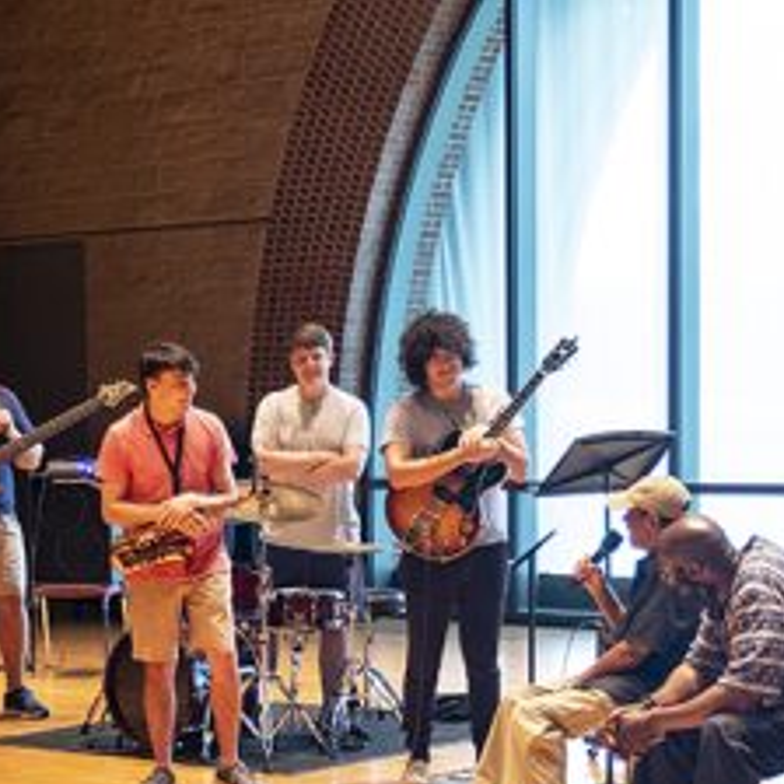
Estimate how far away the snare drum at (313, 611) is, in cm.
968.8
